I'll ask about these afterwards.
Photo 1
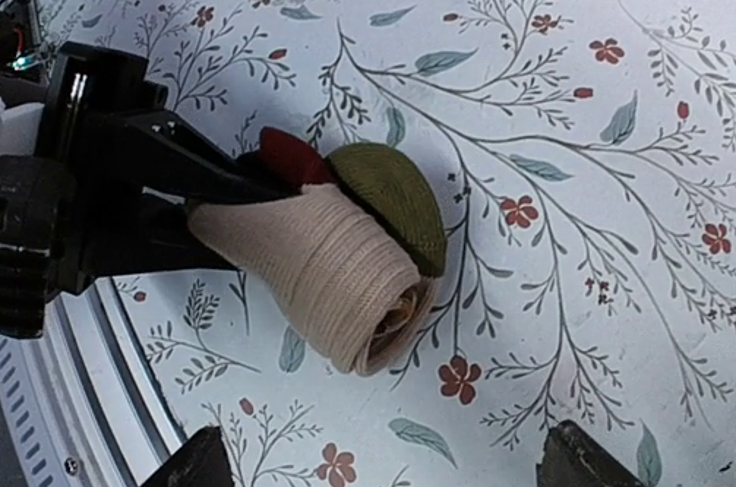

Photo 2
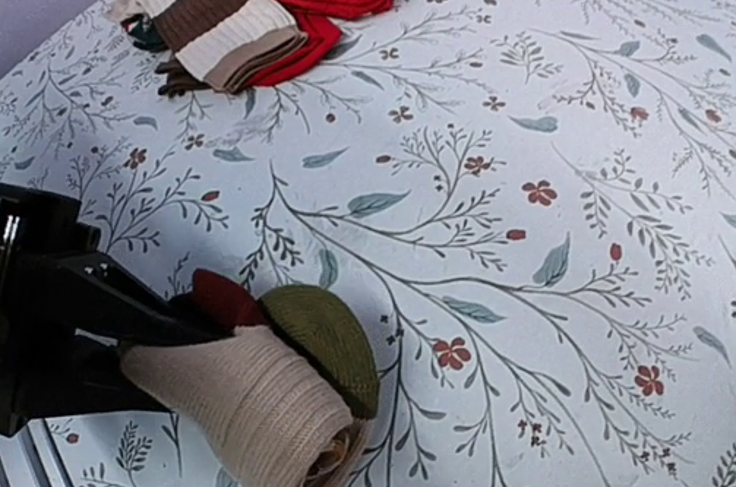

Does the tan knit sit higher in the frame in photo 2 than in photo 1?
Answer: no
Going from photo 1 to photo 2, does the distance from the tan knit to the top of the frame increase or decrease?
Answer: increase
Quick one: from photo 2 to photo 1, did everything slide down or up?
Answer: up
